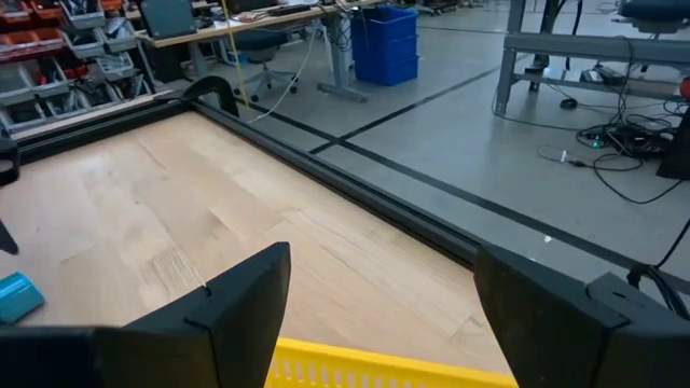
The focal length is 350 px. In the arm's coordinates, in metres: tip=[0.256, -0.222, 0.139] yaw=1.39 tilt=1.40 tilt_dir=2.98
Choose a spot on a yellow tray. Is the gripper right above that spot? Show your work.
Yellow tray: at (309, 364)
Spot straight below the gripper: below the picture
Offset right in the picture ~ -0.038 m
Offset up in the picture ~ 0.026 m
Picture right, in the arm's axes = (cos(yaw), sin(yaw)) = (cos(1.39), sin(1.39)) = (0.180, 0.984)
Picture up, in the arm's axes = (-sin(yaw), cos(yaw)) = (-0.984, 0.180)
Move = offset right * picture right + offset up * picture up = -0.038 * (0.180, 0.984) + 0.026 * (-0.984, 0.180) = (-0.032, -0.033) m
Target = tip + move = (0.256, -0.222) + (-0.032, -0.033) = (0.224, -0.255) m
Length of the move = sqrt((-0.032)**2 + (-0.033)**2) = 0.046 m
Lined up (within 0.02 m)? 0.046 >= 0.02, so no
